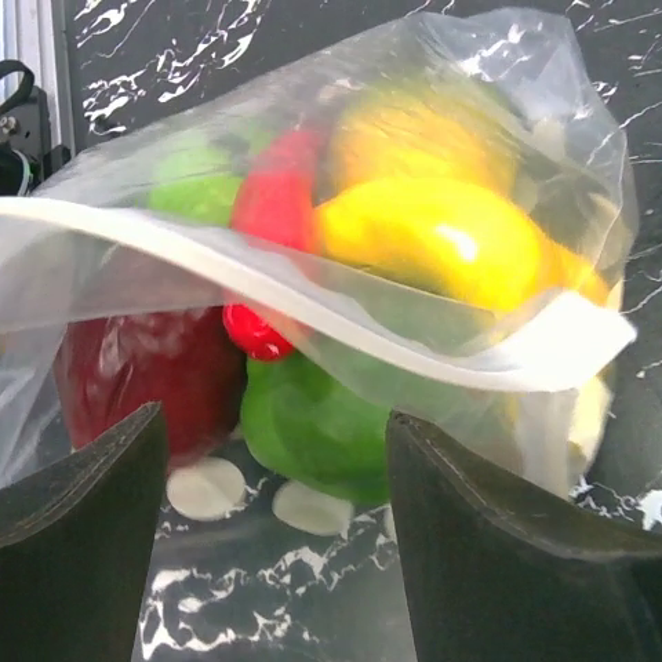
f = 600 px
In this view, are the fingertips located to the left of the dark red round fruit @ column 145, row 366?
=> no
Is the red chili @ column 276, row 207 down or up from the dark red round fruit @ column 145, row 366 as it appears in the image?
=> up
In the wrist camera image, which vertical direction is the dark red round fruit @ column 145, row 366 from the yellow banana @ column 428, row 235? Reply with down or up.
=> down
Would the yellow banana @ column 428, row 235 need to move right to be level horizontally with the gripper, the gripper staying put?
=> no
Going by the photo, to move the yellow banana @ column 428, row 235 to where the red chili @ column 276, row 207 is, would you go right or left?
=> left
